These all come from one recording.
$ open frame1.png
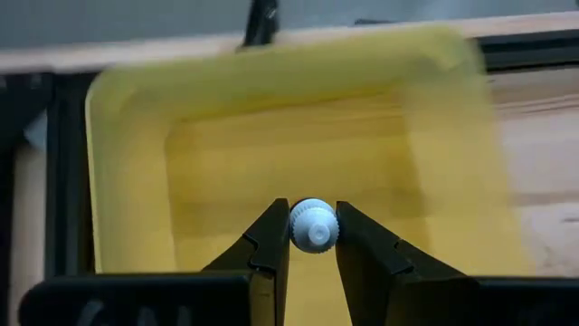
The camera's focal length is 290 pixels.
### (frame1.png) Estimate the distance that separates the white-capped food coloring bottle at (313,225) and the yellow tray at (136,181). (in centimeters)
About 15.2 cm

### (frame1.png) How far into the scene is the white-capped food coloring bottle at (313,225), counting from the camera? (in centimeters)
About 9.0 cm

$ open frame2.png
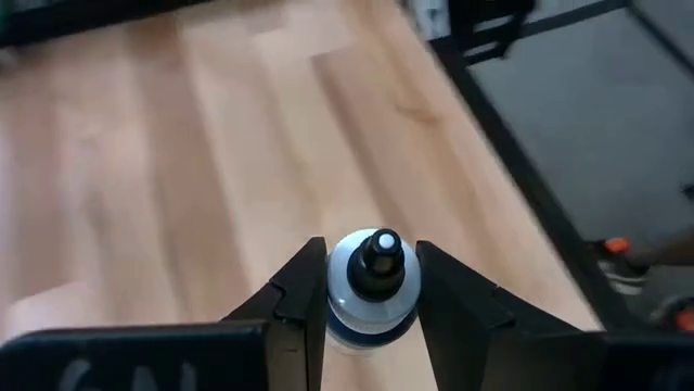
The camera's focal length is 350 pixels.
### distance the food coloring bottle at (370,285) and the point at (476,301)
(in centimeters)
About 2.7 cm

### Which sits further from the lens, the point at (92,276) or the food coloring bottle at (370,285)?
The point at (92,276)

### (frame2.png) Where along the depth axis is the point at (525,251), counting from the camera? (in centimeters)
About 22.0 cm

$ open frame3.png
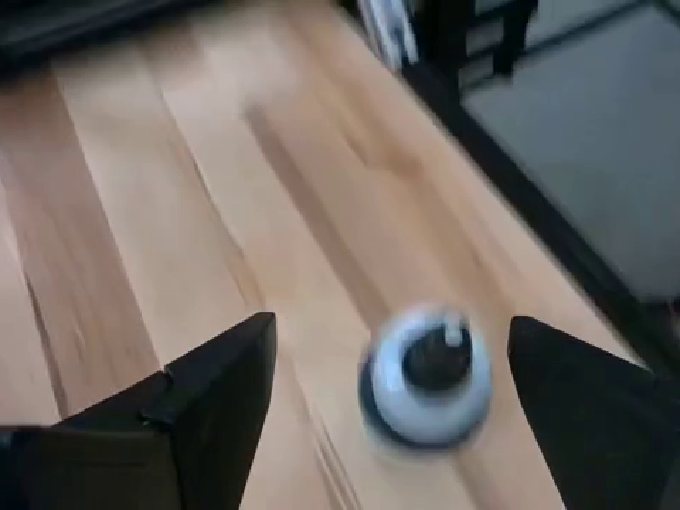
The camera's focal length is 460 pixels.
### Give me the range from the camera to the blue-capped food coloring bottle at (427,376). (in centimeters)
About 9.6 cm

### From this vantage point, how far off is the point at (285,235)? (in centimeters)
About 23.1 cm

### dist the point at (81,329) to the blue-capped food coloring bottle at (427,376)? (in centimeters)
About 18.0 cm

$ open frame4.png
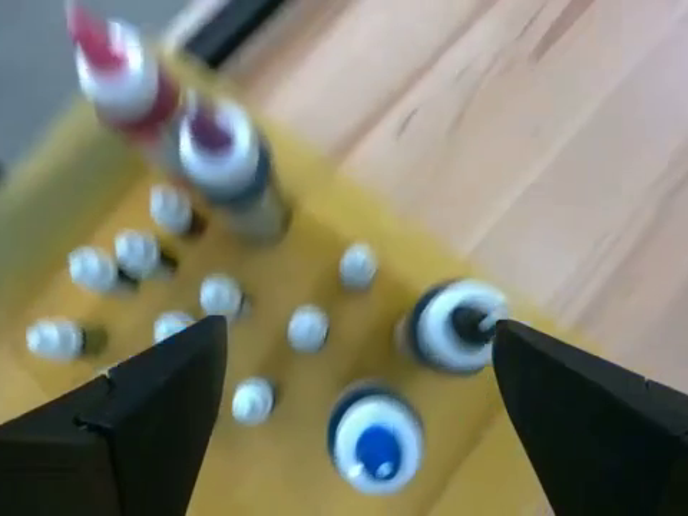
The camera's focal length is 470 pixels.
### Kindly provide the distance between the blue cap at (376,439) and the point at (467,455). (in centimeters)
About 11.2 cm

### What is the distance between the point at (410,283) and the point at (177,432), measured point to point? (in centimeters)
About 18.7 cm

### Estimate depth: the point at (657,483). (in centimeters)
About 6.4 cm

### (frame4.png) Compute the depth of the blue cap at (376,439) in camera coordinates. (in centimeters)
About 14.4 cm

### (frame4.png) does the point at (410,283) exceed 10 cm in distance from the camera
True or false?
True

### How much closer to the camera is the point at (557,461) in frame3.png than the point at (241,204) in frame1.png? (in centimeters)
10.7 cm

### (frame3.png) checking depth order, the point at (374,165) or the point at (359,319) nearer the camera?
The point at (359,319)

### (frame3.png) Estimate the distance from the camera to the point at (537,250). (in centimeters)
About 21.9 cm

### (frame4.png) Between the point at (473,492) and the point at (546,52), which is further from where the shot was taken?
The point at (546,52)

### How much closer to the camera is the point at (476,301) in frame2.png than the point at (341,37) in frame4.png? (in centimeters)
21.3 cm

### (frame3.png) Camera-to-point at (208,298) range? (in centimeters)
About 21.7 cm

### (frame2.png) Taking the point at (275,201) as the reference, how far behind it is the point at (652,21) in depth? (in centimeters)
About 132.9 cm

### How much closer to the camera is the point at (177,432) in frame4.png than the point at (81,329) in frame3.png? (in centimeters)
13.7 cm

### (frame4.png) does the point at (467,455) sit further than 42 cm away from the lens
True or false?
False

